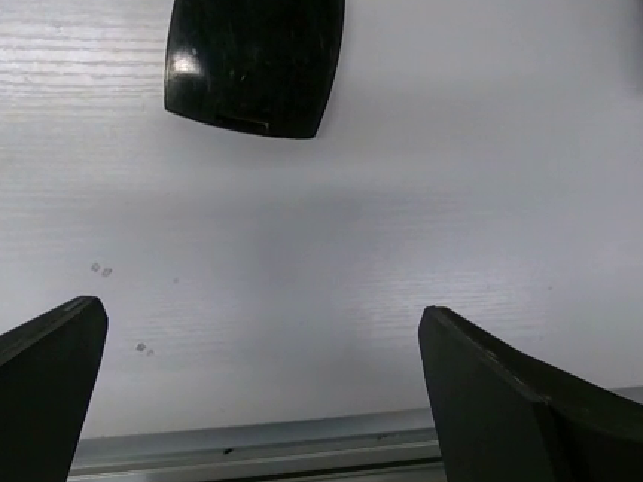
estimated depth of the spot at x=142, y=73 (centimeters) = 23.7
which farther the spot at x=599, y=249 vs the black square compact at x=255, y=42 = spot at x=599, y=249
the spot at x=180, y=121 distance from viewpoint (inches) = 9.6
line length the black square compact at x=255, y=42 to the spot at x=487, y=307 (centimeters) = 17.0
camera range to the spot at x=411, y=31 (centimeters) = 25.7
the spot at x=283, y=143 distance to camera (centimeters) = 25.6
